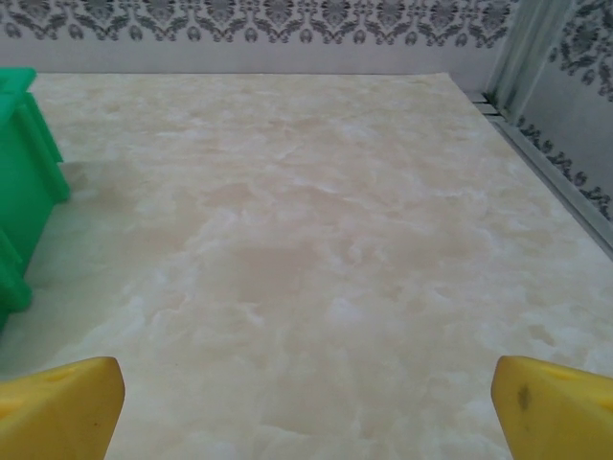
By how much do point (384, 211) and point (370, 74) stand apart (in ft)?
0.81

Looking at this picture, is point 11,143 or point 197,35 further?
point 197,35

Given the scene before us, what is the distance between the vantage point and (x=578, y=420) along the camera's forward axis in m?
0.07

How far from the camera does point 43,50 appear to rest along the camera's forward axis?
39.1 centimetres

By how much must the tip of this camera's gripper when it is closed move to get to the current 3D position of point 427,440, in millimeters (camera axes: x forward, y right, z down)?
(71, 53, 55)

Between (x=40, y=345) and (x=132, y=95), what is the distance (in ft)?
0.91

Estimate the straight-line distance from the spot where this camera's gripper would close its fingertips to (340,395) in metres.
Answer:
0.09

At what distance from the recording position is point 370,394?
0.18 meters

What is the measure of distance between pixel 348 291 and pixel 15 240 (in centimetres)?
18.8

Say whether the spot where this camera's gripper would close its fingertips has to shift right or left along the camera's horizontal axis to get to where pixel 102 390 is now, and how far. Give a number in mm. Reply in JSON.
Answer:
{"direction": "left", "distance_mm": 47}

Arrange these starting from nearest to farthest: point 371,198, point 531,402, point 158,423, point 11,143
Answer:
point 531,402
point 158,423
point 11,143
point 371,198

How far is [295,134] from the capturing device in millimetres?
341

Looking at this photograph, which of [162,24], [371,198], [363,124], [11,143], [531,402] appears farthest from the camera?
[162,24]

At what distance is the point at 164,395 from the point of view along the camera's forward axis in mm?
173

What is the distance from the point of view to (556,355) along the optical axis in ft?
0.65

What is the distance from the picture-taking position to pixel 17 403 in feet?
0.23

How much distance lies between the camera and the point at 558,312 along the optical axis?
217mm

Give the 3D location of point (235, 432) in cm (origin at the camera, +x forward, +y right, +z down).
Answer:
(16.3, -3.1, 8.6)

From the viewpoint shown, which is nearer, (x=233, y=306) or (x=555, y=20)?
(x=233, y=306)

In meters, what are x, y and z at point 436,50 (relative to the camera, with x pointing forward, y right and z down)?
(0.436, 0.151, -0.214)

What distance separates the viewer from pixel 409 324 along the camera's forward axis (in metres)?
0.21

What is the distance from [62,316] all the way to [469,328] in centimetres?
22.0

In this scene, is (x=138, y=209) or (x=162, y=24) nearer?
(x=138, y=209)

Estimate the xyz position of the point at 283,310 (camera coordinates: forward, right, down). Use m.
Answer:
(0.209, -0.013, 0.042)

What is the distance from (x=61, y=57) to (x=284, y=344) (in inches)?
15.97

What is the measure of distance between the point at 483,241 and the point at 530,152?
201 millimetres

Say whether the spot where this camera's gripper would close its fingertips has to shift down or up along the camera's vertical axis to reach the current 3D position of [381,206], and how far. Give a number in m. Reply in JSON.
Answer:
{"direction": "up", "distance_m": 0.056}
